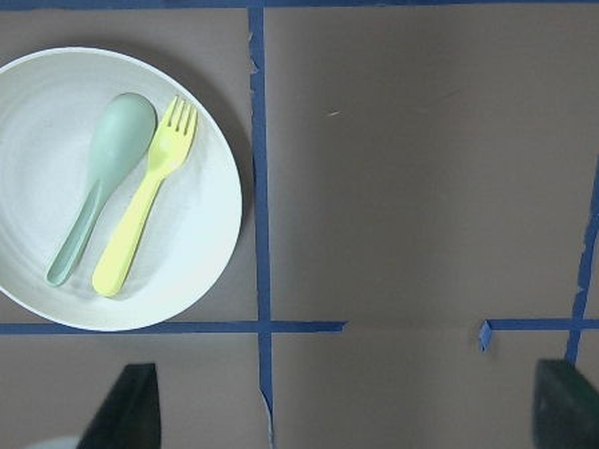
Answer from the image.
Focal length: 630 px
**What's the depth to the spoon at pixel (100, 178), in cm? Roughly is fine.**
Approx. 42 centimetres

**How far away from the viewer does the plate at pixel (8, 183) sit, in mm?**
Approx. 434 millimetres

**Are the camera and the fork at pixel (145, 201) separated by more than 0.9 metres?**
No

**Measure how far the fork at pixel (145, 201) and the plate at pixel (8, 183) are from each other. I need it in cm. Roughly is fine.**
Approx. 10 centimetres

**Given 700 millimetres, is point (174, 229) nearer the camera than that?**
Yes

